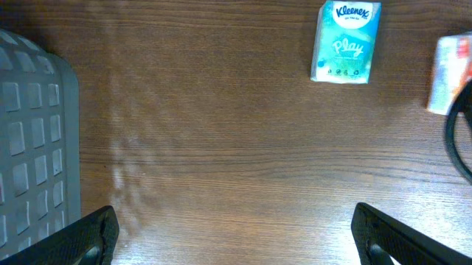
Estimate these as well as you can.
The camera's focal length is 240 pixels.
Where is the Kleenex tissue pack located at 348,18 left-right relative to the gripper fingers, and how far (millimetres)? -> Looks like 106mm to the right.
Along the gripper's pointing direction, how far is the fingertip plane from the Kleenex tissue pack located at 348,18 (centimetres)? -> It's 18.1cm.
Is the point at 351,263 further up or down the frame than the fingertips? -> The point at 351,263 is further down in the frame.
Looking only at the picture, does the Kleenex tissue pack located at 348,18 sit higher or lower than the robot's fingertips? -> In the picture, the Kleenex tissue pack located at 348,18 appears higher than the robot's fingertips.
